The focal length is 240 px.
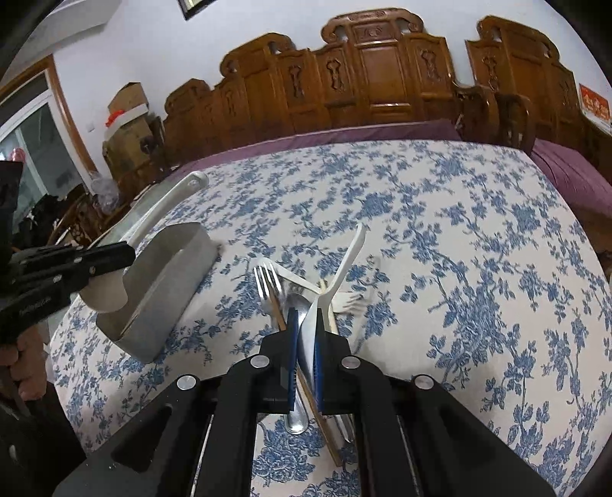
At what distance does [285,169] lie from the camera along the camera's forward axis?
50.6 centimetres

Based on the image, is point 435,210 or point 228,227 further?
point 228,227

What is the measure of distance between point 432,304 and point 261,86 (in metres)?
1.433

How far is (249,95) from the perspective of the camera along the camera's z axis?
115.2cm

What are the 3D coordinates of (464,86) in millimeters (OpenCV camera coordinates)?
(607, -653, 553)

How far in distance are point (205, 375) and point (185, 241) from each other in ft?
0.806

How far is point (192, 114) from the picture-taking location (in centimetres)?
137.7

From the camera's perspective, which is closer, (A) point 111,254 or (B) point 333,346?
(B) point 333,346

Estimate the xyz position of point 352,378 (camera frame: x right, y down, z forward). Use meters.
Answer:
(0.016, 0.039, 0.069)

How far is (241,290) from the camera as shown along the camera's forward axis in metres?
0.272

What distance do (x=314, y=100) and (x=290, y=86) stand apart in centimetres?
17.0

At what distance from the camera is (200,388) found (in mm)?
61

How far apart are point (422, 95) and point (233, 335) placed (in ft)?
3.900

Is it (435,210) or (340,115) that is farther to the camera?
(340,115)

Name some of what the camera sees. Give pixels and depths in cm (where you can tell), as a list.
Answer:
- white plastic spoon [346, 260]
- grey tray [168, 283]: 25.1 cm
- metal fork [266, 285]

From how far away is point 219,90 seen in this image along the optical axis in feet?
3.915

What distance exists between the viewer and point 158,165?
1.590 meters

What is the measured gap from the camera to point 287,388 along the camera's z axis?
68mm
